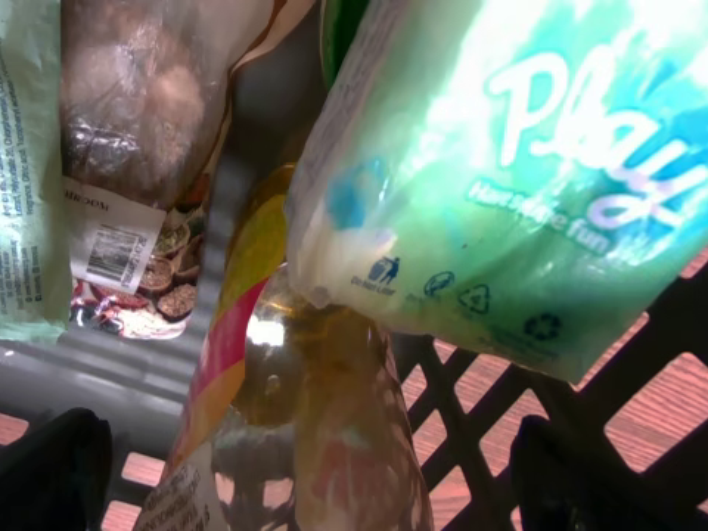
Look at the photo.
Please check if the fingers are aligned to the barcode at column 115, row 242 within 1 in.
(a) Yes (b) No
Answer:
b
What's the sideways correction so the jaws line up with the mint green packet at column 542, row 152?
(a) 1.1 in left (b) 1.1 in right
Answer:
b
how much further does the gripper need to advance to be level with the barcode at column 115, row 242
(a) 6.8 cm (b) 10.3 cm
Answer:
a
